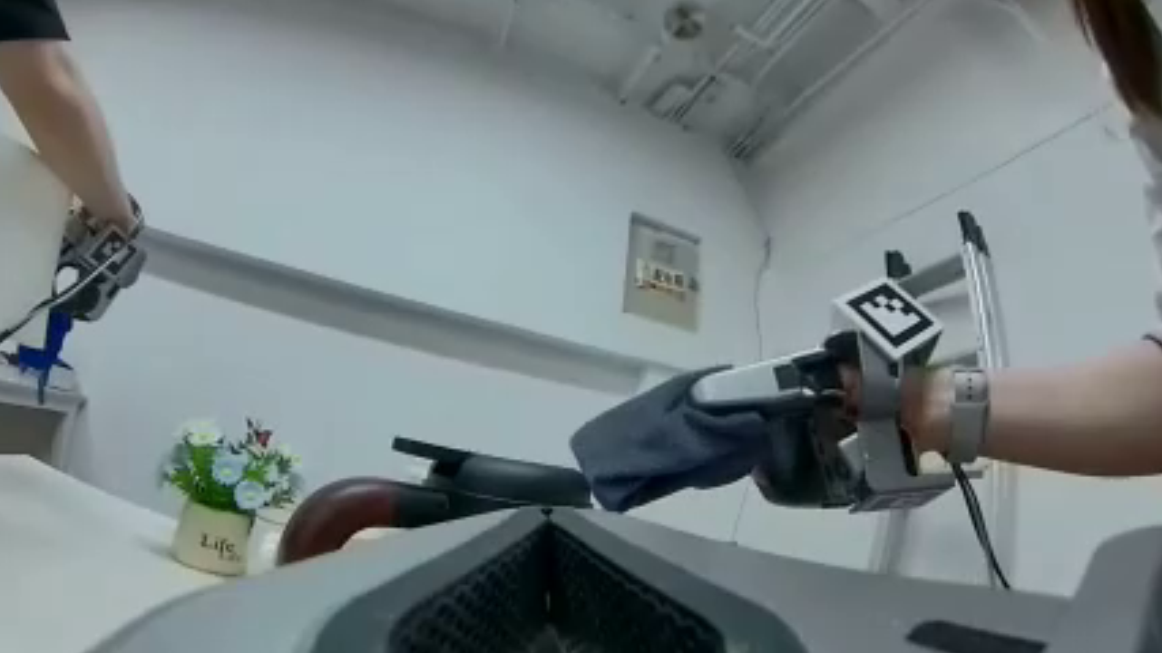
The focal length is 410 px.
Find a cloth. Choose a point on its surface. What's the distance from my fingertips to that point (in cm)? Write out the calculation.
Where the fingertips would meet: pixel (570, 496), depth ≈ 11.0 cm
Cloth: pixel (654, 444), depth ≈ 26.1 cm
Ahead = object depth - fingertip depth = 26.1 - 11.0 = 15.1 cm
Right of the fingertips ≈ 6.7 cm
Down from the fingertips ≈ 3.8 cm
Total distance = √(ahead² + right² + down²) = √(15.1² + 6.7² + 3.8²) = 17.0 cm
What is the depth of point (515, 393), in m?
1.800
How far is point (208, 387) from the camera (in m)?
1.369
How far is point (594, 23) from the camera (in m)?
2.024
